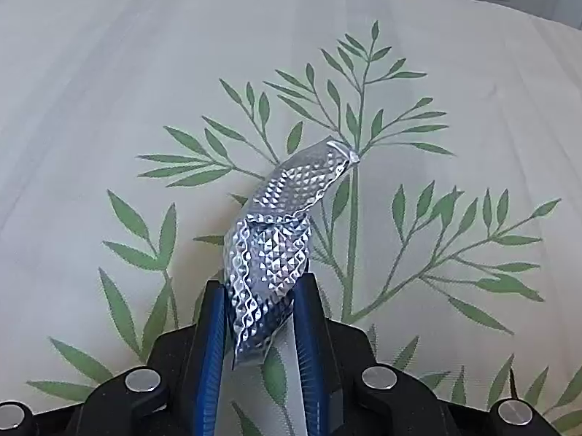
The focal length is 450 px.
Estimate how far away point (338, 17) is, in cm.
25.7
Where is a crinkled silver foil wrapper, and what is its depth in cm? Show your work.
Location: (267, 245)
Edge pixels: (232, 227), (308, 261)
Size in pixels = √((308 - 232)² + (261 - 227)²) = 83 px
True size ≈ 2.5 cm
Depth = focal length × true size / size in pixels = 450 × 2.5 / 83 = 13.6 cm
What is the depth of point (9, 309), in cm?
12.6
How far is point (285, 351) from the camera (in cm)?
12.4
